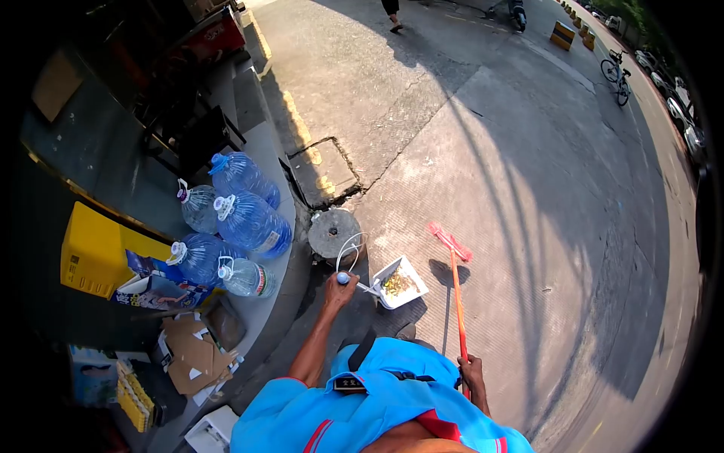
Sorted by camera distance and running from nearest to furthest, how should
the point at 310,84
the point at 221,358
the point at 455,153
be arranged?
the point at 221,358
the point at 455,153
the point at 310,84

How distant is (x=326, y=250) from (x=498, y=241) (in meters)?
1.13

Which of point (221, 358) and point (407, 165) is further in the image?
point (407, 165)

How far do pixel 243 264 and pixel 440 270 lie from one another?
112.7 centimetres

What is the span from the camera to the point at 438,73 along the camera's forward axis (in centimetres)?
194.1

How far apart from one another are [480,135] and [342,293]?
1.76 m

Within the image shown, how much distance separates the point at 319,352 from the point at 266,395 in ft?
0.73

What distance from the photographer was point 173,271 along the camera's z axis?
751 millimetres

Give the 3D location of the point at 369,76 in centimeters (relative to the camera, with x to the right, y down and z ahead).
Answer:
(9.1, -145.6, 200.9)

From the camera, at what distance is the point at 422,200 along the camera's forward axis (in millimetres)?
1531

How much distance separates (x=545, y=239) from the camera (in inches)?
51.22

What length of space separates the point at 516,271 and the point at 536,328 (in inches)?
17.43

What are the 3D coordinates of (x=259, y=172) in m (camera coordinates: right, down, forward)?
(-0.506, -0.245, 1.070)

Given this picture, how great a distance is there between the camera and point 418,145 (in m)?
1.72

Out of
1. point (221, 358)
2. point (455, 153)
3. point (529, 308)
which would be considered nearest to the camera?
point (221, 358)

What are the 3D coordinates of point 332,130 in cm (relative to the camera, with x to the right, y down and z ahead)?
(-23.5, -75.3, 181.4)

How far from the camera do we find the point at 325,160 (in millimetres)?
1710

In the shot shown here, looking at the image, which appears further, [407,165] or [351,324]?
[407,165]

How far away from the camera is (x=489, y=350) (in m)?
1.13

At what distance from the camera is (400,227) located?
153.6 cm

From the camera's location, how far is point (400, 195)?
157.8 centimetres

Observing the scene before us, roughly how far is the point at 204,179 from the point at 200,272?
0.67m

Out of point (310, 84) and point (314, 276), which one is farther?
point (310, 84)
